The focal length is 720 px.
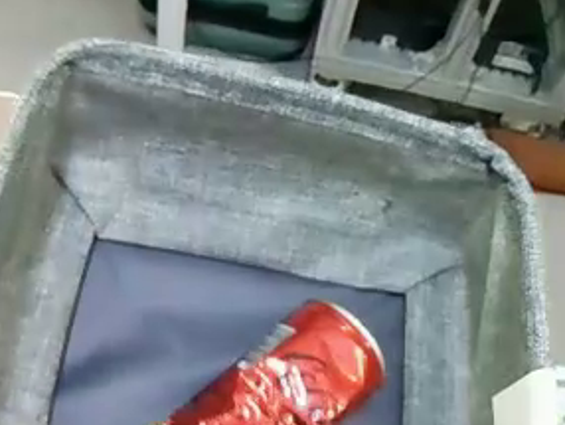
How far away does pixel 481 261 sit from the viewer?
1.094 feet

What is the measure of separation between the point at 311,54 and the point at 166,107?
1402 mm

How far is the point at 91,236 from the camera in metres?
0.342

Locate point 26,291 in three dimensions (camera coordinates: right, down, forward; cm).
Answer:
(-11.2, 3.3, 29.8)

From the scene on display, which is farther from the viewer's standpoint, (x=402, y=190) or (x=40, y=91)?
(x=402, y=190)

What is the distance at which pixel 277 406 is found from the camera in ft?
0.938

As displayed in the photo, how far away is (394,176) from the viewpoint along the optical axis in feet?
1.110

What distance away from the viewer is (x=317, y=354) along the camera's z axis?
29.9 centimetres

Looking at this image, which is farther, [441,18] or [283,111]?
[441,18]

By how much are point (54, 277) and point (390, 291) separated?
0.548 feet

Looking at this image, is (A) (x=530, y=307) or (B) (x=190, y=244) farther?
(B) (x=190, y=244)

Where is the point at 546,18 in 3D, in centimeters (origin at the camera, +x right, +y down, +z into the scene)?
(64.0, -48.7, 164.4)

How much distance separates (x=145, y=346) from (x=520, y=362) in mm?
169

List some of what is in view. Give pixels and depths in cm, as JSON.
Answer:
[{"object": "basket", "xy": [251, 167], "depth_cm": 33.9}, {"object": "red can", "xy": [273, 414], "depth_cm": 28.4}]

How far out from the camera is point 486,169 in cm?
32.0

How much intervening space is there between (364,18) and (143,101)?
137.6 cm

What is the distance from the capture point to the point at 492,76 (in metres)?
1.639

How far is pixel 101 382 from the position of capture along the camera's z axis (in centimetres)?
31.4
